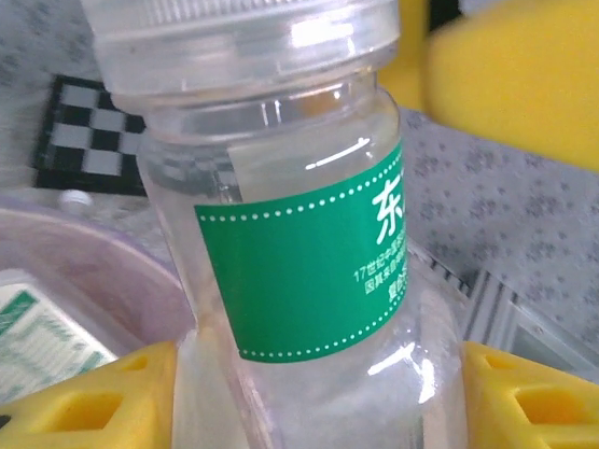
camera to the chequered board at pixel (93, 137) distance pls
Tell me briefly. 22.3 in.
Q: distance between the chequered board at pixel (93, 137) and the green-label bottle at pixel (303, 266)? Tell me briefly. About 23.0 in apart.
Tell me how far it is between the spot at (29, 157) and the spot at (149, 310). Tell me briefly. About 18.2 in, straight-line.
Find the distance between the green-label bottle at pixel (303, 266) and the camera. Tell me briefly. About 2.7 in from the camera.
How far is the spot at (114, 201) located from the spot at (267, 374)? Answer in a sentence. It comes to 21.7 in.
